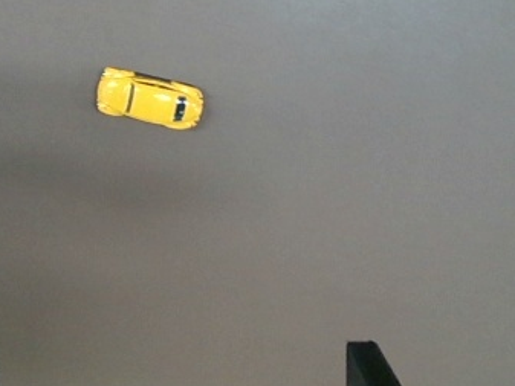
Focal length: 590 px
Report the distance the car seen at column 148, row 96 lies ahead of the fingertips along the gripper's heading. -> Looks like 41.9 centimeters.
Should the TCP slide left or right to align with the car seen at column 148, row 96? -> From what I can see, left.
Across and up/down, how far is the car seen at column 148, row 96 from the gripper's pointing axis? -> You'd move 4.7 centimeters left and 5.0 centimeters up.
